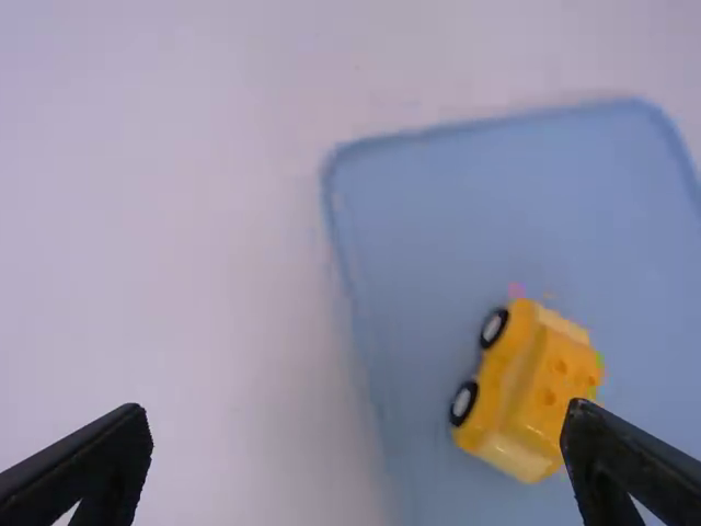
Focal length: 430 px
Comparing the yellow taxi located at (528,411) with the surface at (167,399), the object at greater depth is the surface at (167,399).
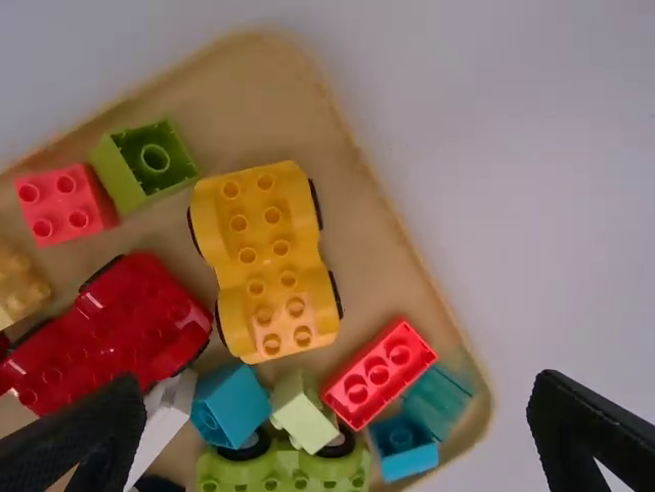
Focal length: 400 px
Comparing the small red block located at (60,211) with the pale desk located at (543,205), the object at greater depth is the pale desk.
